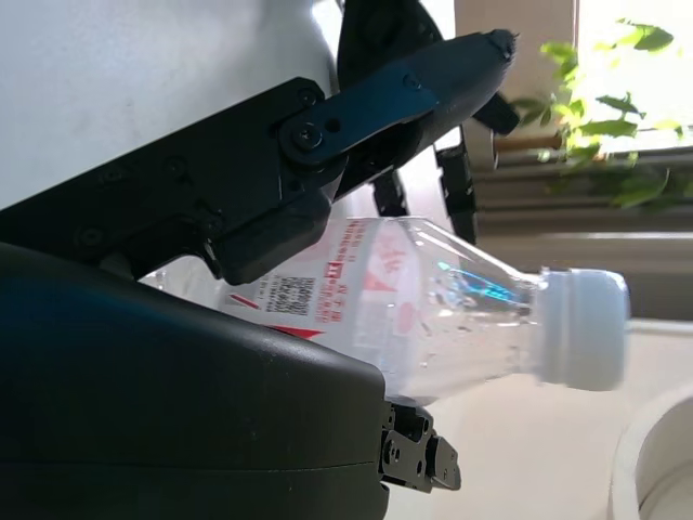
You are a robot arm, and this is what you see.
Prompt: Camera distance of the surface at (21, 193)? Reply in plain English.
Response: 5.3 in.

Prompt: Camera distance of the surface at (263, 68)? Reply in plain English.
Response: 8.9 in.

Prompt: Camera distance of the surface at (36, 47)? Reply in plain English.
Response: 5.3 in.

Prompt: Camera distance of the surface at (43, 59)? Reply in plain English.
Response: 5.3 in.

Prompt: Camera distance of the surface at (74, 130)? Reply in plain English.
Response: 5.7 in.

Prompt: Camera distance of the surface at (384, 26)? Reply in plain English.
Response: 9.7 in.

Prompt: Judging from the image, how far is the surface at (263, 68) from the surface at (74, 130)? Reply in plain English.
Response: They're about 4.3 in apart.

